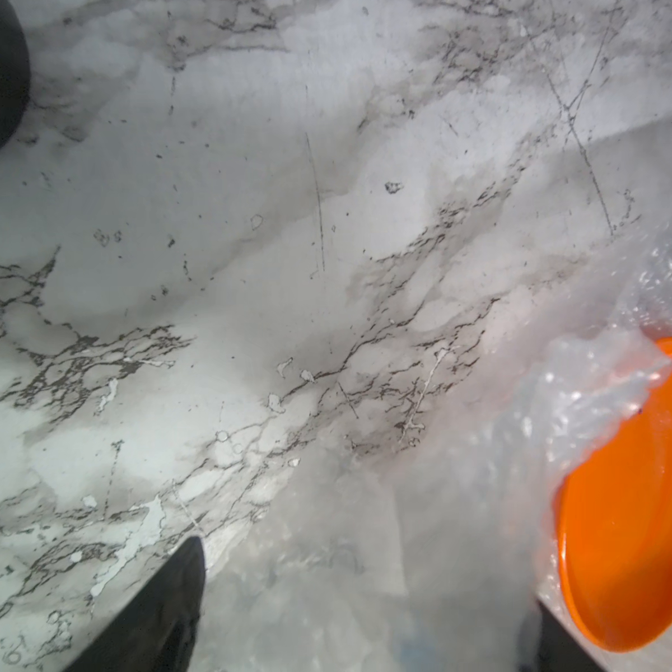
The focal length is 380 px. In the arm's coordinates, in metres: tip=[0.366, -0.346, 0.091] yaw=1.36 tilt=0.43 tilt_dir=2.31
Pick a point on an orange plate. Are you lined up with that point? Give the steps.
Orange plate: at (642, 502)
Going straight down, the gripper lands at: (282, 438)
Error right in the image ≈ 0.208 m
Error up in the image ≈ -0.053 m
Image right, in the arm's axes = (cos(yaw), sin(yaw)) = (cos(1.36), sin(1.36)) = (0.209, 0.978)
Image up, in the arm's axes = (-sin(yaw), cos(yaw)) = (-0.978, 0.209)
Move = error right · image right + error up · image up = 0.208 · (0.209, 0.978) + (-0.053) · (-0.978, 0.209) = (0.095, 0.192) m
Goal = tip + move = (0.366, -0.346) + (0.095, 0.192) = (0.461, -0.154) m
Distance to move = √(0.095² + 0.192²) = 0.214 m
Lined up (within 0.02 m)? 0.214 ≥ 0.02, so no
